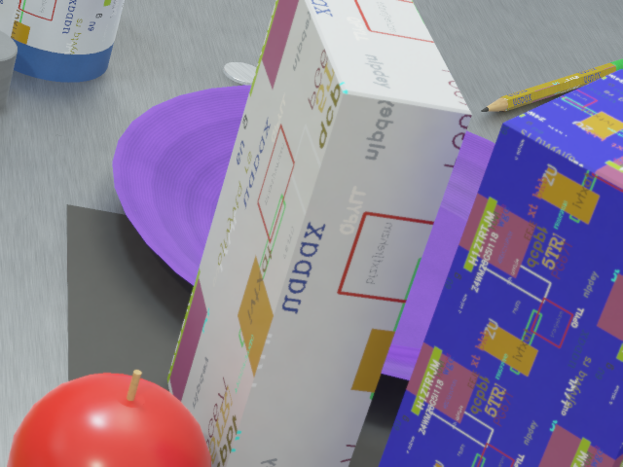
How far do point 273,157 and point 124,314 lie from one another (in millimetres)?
153

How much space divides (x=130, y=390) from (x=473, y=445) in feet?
0.35

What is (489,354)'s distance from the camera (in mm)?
567

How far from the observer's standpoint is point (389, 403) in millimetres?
748

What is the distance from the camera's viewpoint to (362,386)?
617 millimetres

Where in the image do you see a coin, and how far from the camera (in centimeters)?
(239, 72), 96.7 centimeters

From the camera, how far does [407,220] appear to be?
1.922ft

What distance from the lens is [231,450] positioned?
0.62 meters

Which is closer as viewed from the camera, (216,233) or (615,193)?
(615,193)

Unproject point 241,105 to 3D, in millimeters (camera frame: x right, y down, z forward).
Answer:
(-32, -59, 896)

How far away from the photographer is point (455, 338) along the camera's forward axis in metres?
0.57

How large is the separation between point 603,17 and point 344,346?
0.62 m

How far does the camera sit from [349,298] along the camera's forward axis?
597 millimetres

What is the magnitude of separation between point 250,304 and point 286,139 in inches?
2.19

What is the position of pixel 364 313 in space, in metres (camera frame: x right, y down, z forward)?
(0.017, 0.025, 0.602)

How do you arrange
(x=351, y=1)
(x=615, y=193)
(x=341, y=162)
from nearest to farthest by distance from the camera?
(x=615, y=193) → (x=341, y=162) → (x=351, y=1)

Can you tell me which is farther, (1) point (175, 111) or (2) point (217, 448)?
(1) point (175, 111)

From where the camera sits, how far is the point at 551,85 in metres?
1.05
